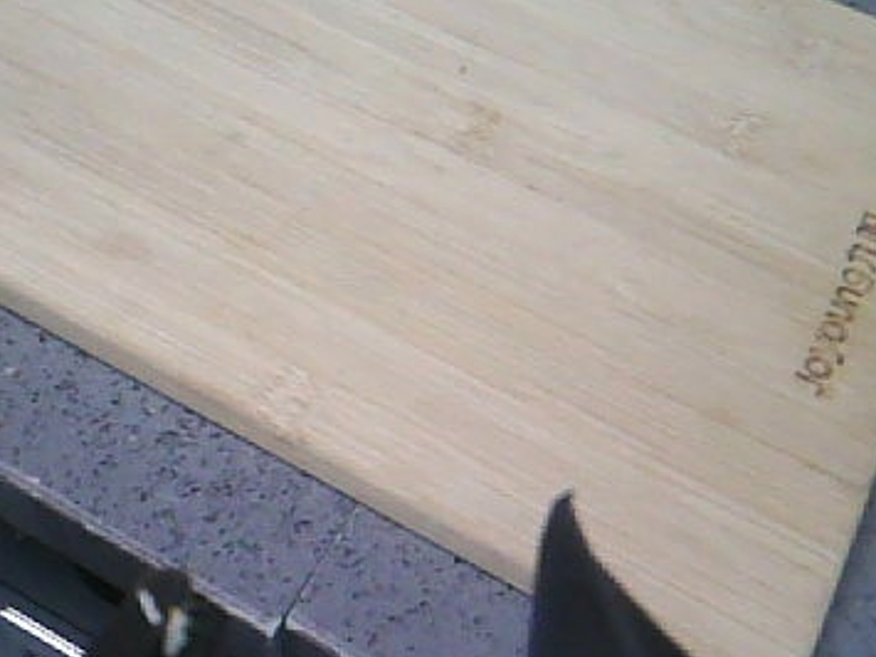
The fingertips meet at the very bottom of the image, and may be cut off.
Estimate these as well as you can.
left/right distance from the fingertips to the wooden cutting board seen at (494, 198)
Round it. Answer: Around 4 cm right.
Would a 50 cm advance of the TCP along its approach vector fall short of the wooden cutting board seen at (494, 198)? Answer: no
